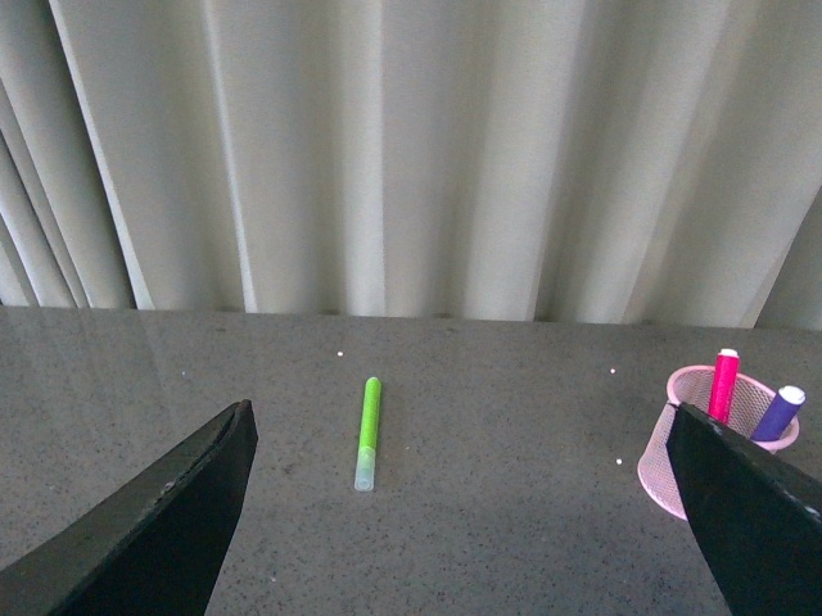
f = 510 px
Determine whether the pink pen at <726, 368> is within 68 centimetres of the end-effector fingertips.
yes
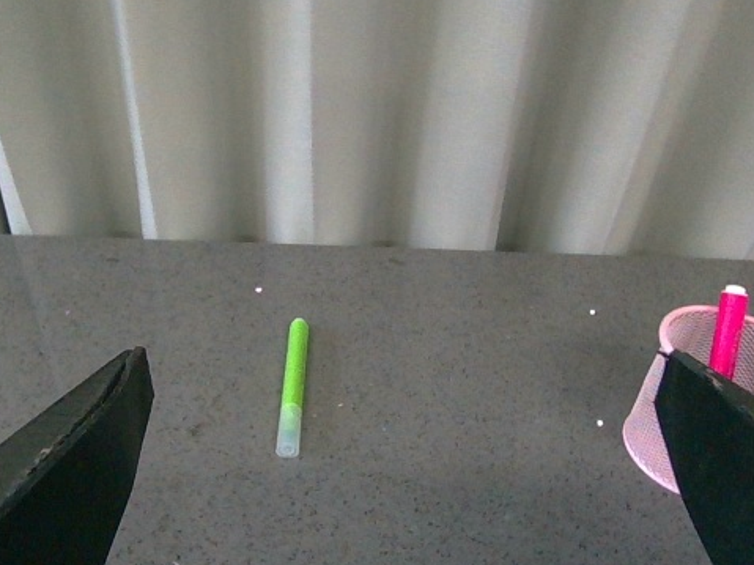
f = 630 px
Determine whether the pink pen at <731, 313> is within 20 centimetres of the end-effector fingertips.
no
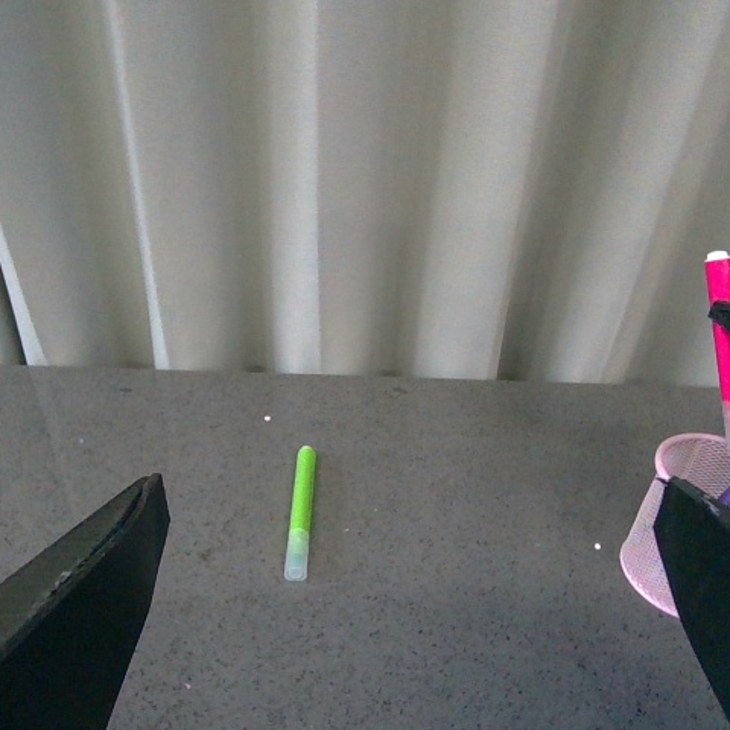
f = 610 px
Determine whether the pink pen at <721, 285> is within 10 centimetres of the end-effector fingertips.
no
